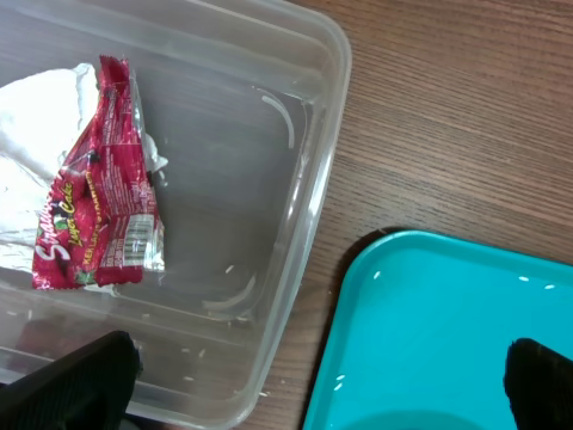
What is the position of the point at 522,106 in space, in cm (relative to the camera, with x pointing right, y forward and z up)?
(16.5, 25.7, 7.6)

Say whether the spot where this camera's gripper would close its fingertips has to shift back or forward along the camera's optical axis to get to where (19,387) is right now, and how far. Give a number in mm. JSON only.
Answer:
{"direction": "back", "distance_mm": 25}

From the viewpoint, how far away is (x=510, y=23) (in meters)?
0.254

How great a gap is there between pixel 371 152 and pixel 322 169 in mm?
114

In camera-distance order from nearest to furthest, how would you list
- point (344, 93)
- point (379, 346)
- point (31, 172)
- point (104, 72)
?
point (344, 93), point (104, 72), point (31, 172), point (379, 346)

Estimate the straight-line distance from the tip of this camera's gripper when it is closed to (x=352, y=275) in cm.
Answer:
16.9

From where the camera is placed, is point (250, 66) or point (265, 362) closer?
point (265, 362)

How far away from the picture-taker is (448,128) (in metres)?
0.260

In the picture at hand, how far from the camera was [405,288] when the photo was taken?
0.263m

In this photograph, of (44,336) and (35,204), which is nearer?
(35,204)

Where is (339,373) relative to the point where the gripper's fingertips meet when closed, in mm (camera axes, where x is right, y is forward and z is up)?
(29, 174, -77)

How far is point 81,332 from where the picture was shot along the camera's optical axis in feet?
0.920

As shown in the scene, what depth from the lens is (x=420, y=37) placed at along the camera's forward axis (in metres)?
0.259

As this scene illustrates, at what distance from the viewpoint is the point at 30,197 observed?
9.72 inches

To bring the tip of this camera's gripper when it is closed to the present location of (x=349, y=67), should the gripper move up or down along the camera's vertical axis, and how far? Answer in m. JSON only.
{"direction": "up", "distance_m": 0.095}

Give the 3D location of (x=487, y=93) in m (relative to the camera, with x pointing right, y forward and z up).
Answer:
(0.140, 0.258, 0.085)

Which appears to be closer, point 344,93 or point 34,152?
point 344,93

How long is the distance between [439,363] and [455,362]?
0.011m

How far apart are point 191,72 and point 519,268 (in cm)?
26.1

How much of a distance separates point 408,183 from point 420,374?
5.32 inches

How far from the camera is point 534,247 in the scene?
0.260m

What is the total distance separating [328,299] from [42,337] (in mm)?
200

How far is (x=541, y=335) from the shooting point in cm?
25.9

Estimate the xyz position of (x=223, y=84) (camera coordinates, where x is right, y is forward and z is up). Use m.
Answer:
(-0.041, 0.265, 0.088)

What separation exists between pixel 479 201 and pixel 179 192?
8.17 inches

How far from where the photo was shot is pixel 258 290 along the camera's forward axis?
0.886 ft

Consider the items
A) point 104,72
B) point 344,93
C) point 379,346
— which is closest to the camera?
point 344,93
